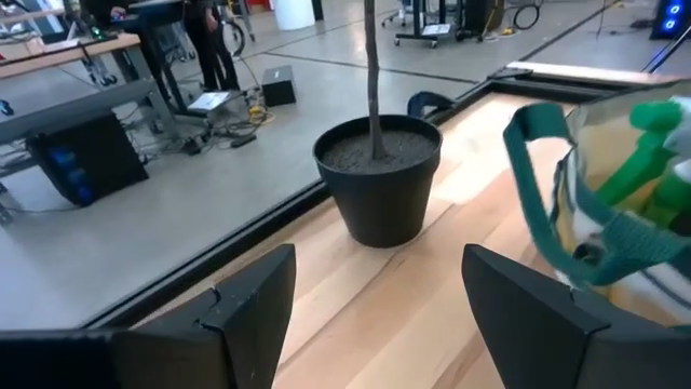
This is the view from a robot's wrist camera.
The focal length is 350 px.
Q: How far is the plant pot near (378,178) located from point (164,26)?
(A) 330 centimetres (B) 620 centimetres
A: (A) 330 centimetres
Q: does the camera sit more than 70 centimetres from the plant pot near (378,178)
(A) Yes (B) No
A: (B) No
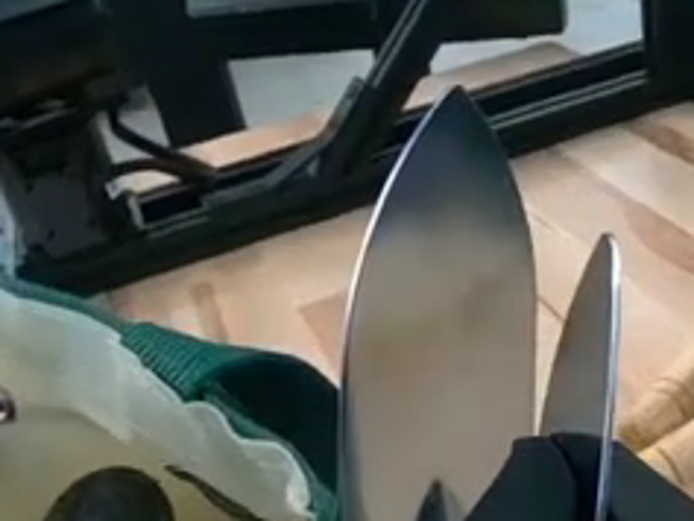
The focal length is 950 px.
Q: How far is point (645,86) located from point (680,390)?
(A) 30 centimetres (B) 18 centimetres
A: (A) 30 centimetres
Q: does the camera sit more than 30 centimetres from point (683,89)
(A) No (B) Yes
A: (B) Yes
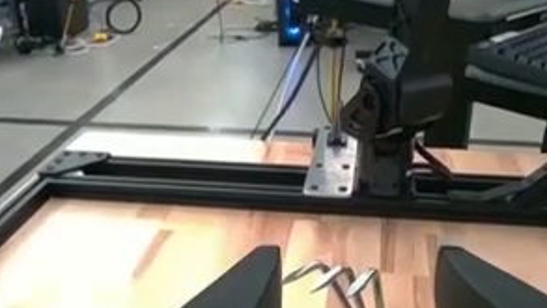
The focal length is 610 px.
Q: How far is point (228,8) located from point (204,258)?
(A) 705 centimetres (B) 1422 centimetres (C) 496 centimetres (D) 1001 centimetres
A: (C) 496 centimetres
Q: does the camera sit more than 30 centimetres from point (204,258)
(A) Yes (B) No
A: (A) Yes
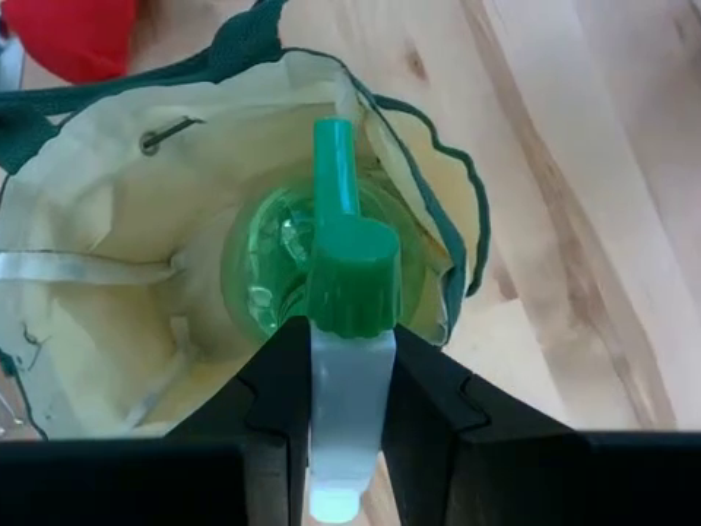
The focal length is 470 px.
Q: How far is point (70,25) located from point (102,130)?
(A) 7 centimetres (B) 14 centimetres
A: (B) 14 centimetres
Q: does the camera sit more than 50 centimetres from point (70,25)
(A) No (B) Yes
A: (A) No
